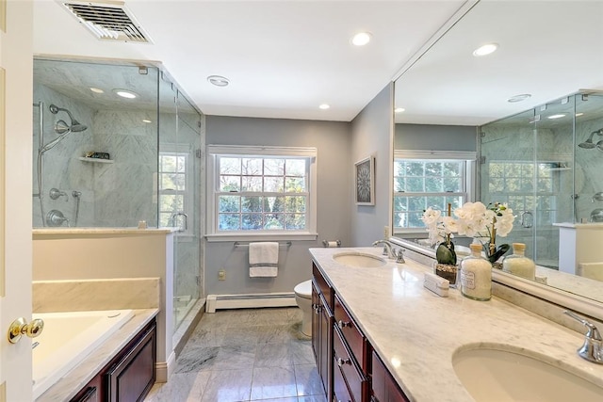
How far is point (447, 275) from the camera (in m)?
1.206
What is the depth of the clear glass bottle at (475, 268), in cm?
103.6
